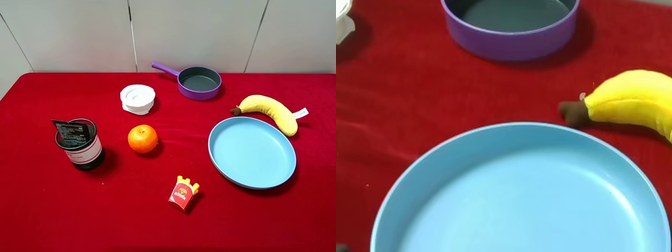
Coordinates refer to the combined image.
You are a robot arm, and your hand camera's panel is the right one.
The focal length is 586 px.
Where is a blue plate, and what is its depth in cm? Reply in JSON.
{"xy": [523, 240], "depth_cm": 44.4}
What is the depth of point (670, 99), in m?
0.50
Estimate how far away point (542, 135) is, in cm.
49.0
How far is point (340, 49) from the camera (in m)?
0.59
